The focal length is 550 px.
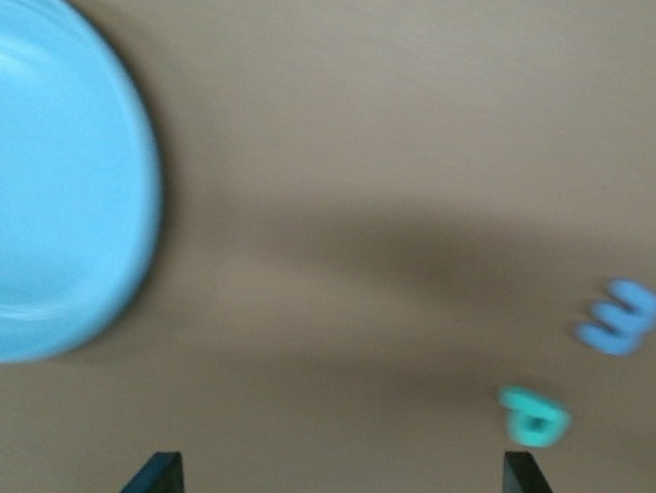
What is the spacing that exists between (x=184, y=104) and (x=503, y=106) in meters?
0.155

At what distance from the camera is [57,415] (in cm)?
33.2

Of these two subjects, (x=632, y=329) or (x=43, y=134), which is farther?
(x=43, y=134)

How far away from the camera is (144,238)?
275 millimetres

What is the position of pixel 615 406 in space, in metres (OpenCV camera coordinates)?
(0.150, 0.083, 0.272)

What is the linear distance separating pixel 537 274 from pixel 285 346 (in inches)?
5.37

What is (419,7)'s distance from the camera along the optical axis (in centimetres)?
25.1

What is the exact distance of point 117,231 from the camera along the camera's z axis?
0.285 m

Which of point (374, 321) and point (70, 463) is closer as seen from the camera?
point (374, 321)

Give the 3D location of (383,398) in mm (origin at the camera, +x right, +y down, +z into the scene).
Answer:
(30, 82, 294)

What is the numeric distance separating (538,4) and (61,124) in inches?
9.28

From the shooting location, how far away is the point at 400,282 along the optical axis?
279 mm

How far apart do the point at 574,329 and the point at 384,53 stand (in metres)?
0.165

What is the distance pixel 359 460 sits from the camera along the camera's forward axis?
0.304 m

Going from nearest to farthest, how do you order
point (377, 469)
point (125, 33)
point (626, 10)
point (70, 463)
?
point (626, 10), point (125, 33), point (377, 469), point (70, 463)

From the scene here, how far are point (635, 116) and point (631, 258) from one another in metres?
0.068

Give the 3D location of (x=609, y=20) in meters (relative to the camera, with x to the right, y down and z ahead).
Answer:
(0.126, -0.101, 0.236)

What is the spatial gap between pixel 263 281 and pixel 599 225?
170 mm

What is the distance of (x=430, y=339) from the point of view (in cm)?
28.2

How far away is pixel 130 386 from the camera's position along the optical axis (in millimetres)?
319

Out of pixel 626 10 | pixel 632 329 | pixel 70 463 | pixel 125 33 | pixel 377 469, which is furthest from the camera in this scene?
pixel 70 463

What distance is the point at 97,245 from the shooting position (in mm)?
292
